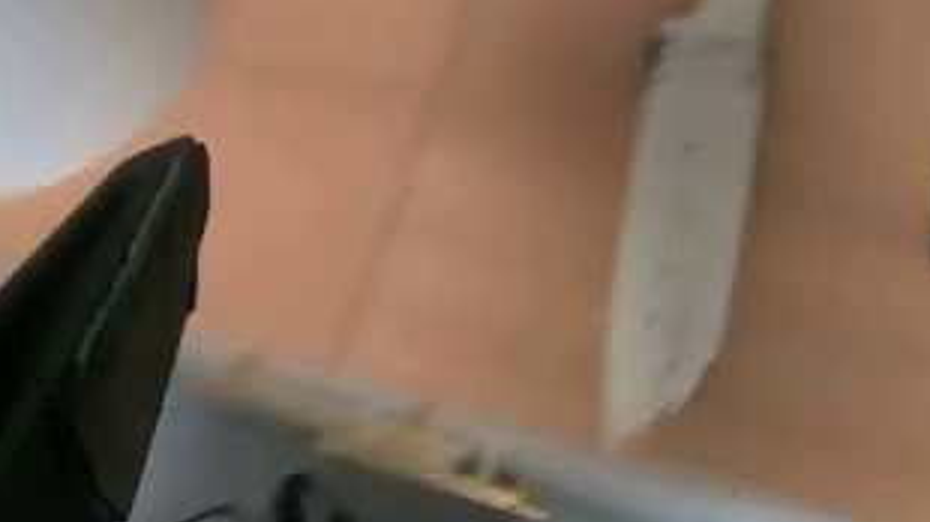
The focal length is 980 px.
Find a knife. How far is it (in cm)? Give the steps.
Pixel: (700, 127)
Edges: (642, 104), (760, 125)
Apparent span = √((760 − 642)² + (125 − 104)²) = 120 px
True span ≈ 4.3 cm
Depth = focal length × true span / apparent span = 980 × 4.3 / 120 = 35.1 cm
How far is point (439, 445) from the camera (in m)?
0.340
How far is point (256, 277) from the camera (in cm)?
36.4
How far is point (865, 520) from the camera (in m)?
0.310
